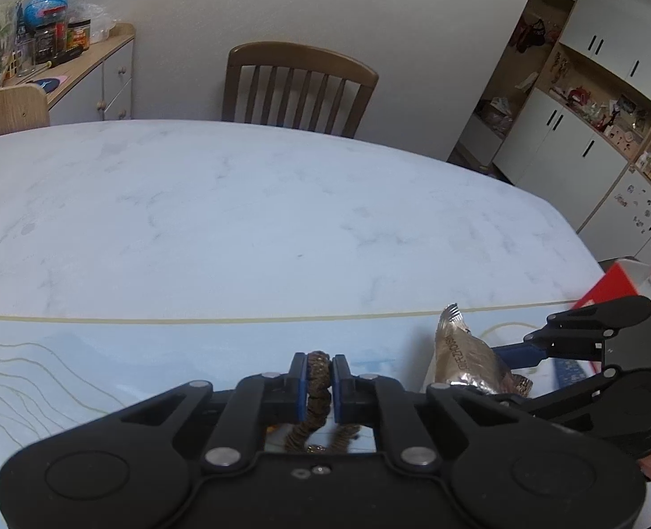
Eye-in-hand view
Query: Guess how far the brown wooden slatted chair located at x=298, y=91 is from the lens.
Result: 94.8 centimetres.
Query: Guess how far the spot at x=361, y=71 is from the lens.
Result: 87.8 centimetres.
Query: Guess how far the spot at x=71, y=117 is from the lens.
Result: 42.0 centimetres.
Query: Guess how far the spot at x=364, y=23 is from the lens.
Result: 86.7 centimetres.
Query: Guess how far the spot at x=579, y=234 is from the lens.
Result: 174.6 centimetres.
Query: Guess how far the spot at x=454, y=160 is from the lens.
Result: 264.9 centimetres.
